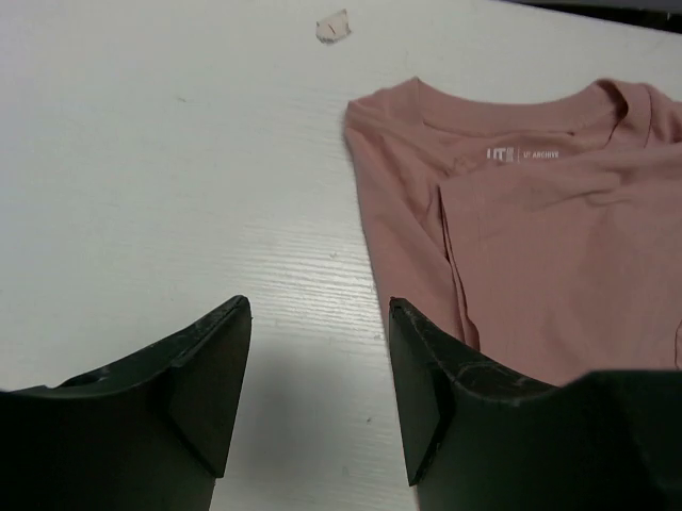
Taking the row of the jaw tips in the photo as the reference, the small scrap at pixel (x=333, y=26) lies above it.
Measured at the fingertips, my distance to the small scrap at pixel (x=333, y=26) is 25cm.
